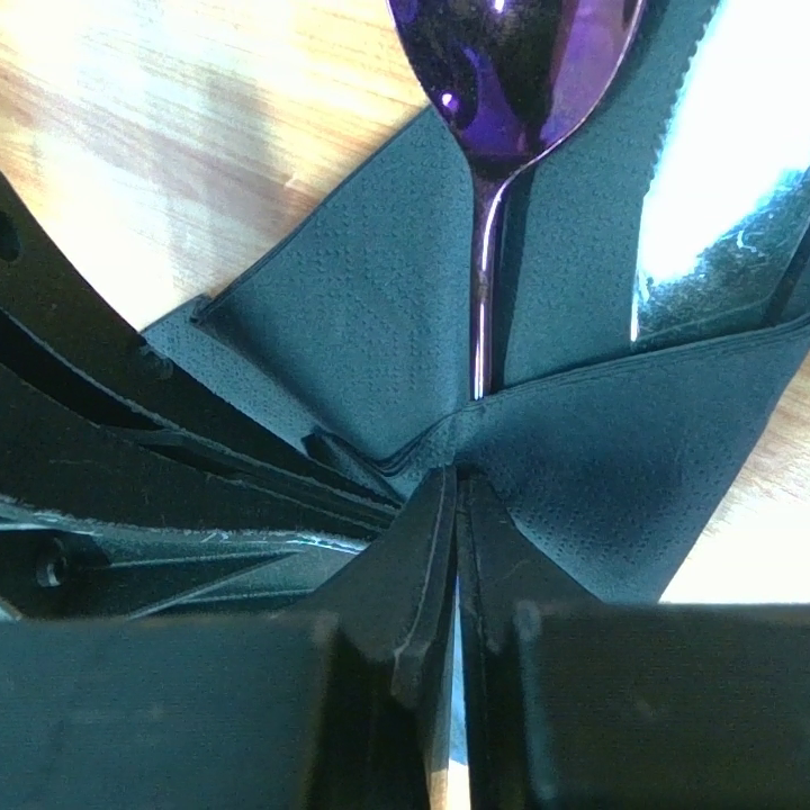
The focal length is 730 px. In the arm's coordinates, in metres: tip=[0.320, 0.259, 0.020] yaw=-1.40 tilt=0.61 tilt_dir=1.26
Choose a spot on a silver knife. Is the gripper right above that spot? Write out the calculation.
Silver knife: pixel (765, 152)
Going straight down, the gripper lands at: (469, 473)
Gap right in the image: about 0.045 m
Gap up in the image: about 0.073 m
Image right, in the arm's axes = (cos(yaw), sin(yaw)) = (cos(-1.40), sin(-1.40)) = (0.170, -0.985)
Image up, in the arm's axes = (-sin(yaw), cos(yaw)) = (0.985, 0.170)
Move = gap right * image right + gap up * image up = 0.045 * (0.170, -0.985) + 0.073 * (0.985, 0.170) = (0.080, -0.032) m
New position = tip + move = (0.320, 0.259) + (0.080, -0.032) = (0.400, 0.227) m
Distance to move = sqrt(0.080^2 + (-0.032)^2) = 0.086 m
Lined up (within 0.02 m)? 0.086 >= 0.02, so no
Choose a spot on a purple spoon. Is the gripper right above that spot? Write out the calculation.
Purple spoon: pixel (520, 69)
Going straight down, the gripper lands at: (469, 473)
Gap right in the image: about 0.012 m
Gap up in the image: about 0.081 m
Image right, in the arm's axes = (cos(yaw), sin(yaw)) = (cos(-1.40), sin(-1.40)) = (0.170, -0.985)
Image up, in the arm's axes = (-sin(yaw), cos(yaw)) = (0.985, 0.170)
Move = gap right * image right + gap up * image up = 0.012 * (0.170, -0.985) + 0.081 * (0.985, 0.170) = (0.082, 0.002) m
New position = tip + move = (0.320, 0.259) + (0.082, 0.002) = (0.402, 0.261) m
Distance to move = sqrt(0.082^2 + 0.002^2) = 0.082 m
Lined up (within 0.02 m)? 0.082 >= 0.02, so no
